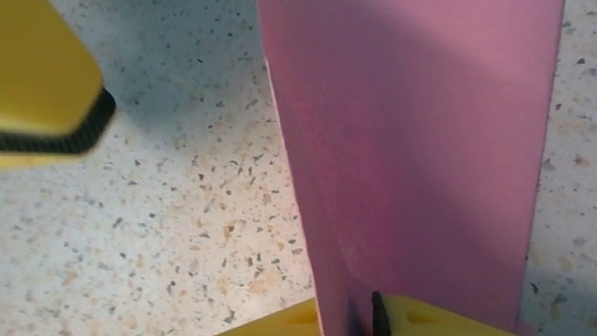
[request] can u tell if the pink sheet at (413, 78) is left or right of gripper
[reply] Right.
[request] Distance from the jaw tips to the pink sheet along the approach axis?
[reply] 5.9 cm.
